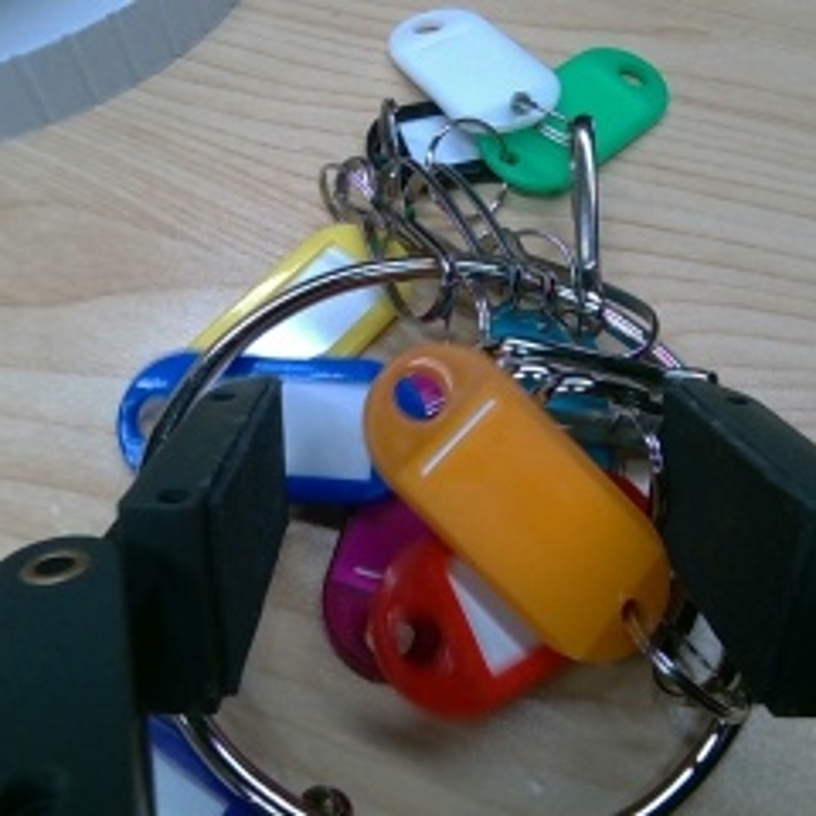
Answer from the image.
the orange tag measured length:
0.04 meters
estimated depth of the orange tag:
0.09 meters
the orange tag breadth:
0.02 meters
